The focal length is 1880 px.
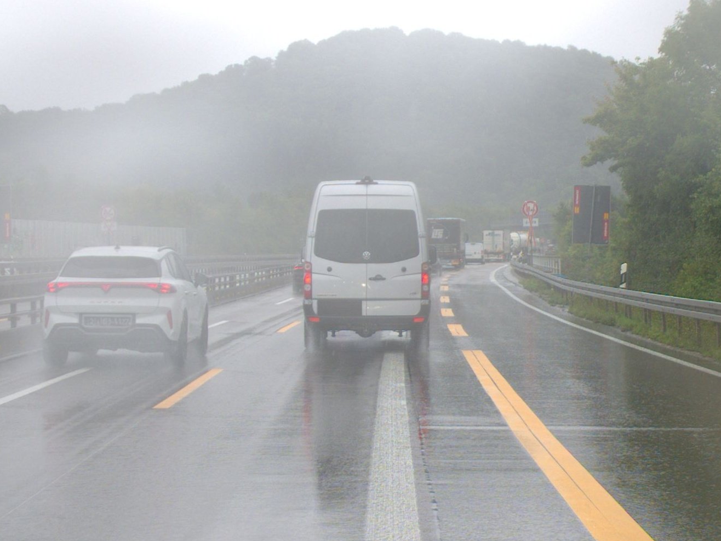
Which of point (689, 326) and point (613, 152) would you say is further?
point (613, 152)

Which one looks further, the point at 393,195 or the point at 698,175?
the point at 698,175

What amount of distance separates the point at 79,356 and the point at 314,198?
19.7ft

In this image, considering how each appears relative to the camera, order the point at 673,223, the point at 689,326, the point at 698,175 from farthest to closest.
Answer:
the point at 673,223 → the point at 698,175 → the point at 689,326

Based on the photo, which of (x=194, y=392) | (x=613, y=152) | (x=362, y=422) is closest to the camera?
(x=194, y=392)

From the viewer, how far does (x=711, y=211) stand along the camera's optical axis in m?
56.1

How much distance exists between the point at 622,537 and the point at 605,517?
30.3 inches

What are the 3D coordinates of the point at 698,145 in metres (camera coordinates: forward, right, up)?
(57.32, 10.36, 3.81)

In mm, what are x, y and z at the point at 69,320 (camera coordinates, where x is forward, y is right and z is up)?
(23389, -3618, -616)

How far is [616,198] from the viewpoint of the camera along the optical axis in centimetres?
6355

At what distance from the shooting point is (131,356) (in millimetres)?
23725

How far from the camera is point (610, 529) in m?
10.5

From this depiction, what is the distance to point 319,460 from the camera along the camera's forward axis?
28158mm

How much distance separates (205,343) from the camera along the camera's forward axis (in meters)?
26.0

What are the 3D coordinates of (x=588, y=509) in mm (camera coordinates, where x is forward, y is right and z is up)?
(11230, 1365, -1423)

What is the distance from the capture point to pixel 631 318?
1665 inches

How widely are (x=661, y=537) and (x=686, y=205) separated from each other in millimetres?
53131

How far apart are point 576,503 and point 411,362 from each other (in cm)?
1453

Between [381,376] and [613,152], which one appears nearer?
[381,376]

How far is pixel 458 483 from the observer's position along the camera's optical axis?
28.1 meters

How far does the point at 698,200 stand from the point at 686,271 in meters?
2.43

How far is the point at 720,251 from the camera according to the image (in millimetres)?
53087

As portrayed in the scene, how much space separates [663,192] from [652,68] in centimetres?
625
